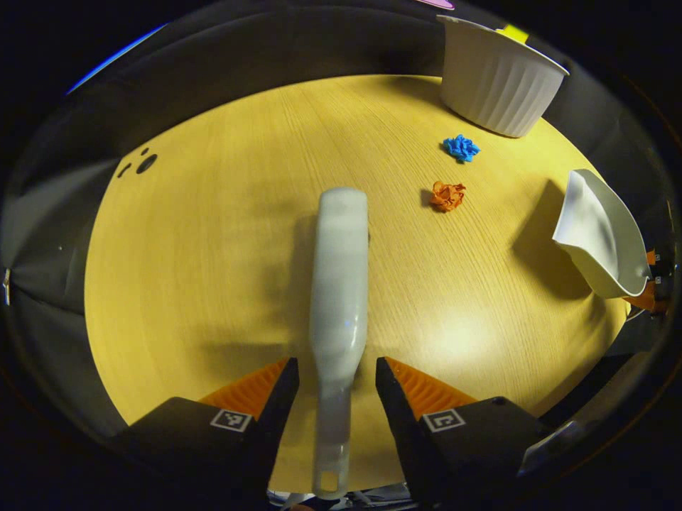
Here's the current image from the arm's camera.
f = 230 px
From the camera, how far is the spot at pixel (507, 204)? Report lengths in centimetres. The spot at pixel (507, 204) sits about 22.0 cm away.
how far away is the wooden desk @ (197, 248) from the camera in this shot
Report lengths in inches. Looks like 8.2 in.
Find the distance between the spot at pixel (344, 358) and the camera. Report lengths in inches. Roughly 4.6 in.
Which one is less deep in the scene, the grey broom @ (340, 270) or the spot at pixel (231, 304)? The grey broom @ (340, 270) is nearer the lens.
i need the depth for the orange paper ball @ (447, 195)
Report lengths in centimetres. 19.6 cm.
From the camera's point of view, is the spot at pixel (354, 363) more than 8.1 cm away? yes
